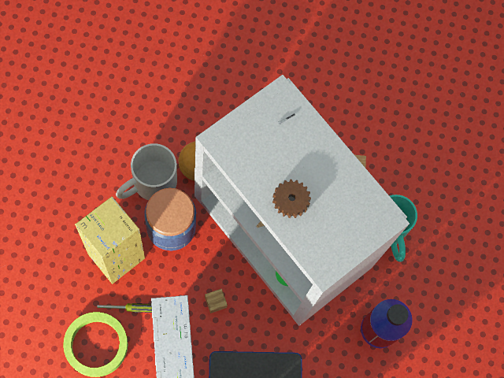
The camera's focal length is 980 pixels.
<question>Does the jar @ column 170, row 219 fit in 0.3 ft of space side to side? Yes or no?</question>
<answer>Yes</answer>
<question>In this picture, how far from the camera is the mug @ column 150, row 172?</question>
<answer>About 5.4 ft</answer>
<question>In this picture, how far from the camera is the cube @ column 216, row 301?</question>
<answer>About 5.1 ft</answer>
